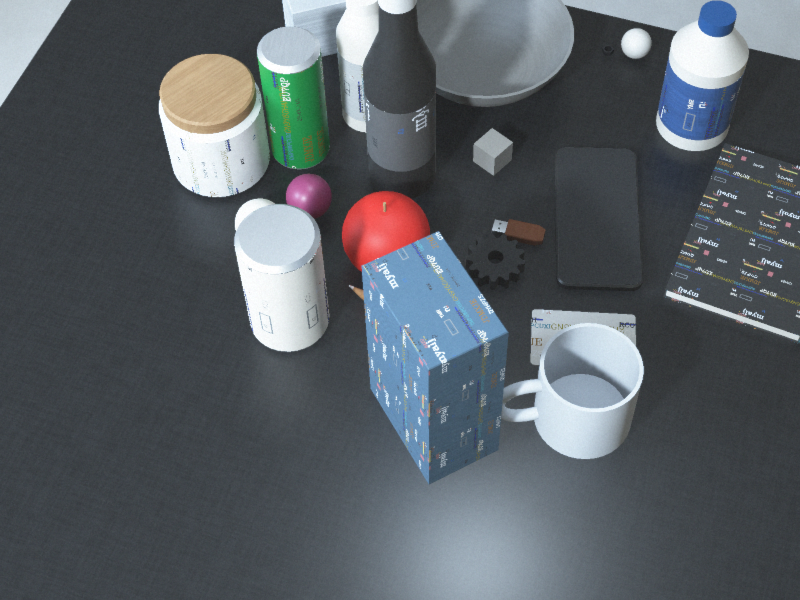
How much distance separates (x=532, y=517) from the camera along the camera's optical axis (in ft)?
3.518

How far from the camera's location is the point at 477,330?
95.7cm

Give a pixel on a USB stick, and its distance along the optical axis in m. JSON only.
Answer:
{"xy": [520, 231], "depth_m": 1.210}

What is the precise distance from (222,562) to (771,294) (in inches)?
19.62

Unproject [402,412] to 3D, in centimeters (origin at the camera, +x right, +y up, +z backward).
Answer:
(0.2, -8.6, -106.6)

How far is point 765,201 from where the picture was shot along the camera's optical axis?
121.8 centimetres

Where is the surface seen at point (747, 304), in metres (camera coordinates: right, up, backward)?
(0.287, -0.004, -1.160)

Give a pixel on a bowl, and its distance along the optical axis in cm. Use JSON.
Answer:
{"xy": [495, 47], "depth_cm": 133.4}

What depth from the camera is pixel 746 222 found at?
3.956 feet

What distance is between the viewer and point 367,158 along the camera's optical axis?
1.268 meters

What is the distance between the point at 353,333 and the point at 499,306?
12.5 centimetres

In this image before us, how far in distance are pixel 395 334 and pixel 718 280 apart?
333 mm

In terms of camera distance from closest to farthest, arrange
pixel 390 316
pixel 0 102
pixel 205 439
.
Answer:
pixel 390 316, pixel 205 439, pixel 0 102

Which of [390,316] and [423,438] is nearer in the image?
[390,316]

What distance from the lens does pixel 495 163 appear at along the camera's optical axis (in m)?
1.241

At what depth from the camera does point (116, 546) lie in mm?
1066

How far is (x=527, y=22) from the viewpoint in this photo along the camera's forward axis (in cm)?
133.2

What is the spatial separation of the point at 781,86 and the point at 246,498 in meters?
0.630

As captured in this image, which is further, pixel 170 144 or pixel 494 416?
pixel 170 144
